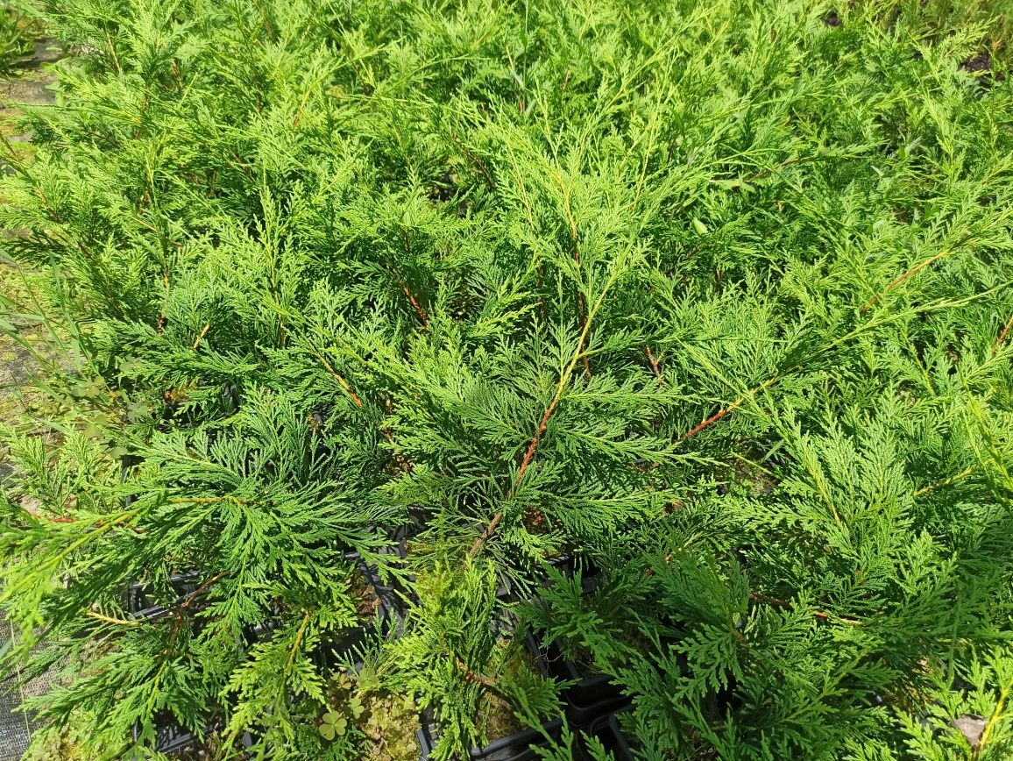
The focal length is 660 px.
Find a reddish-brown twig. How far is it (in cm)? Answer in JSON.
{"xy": [903, 279], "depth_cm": 75.8}
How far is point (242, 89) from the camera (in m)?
0.974
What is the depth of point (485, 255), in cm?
81.5
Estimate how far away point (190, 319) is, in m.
0.764
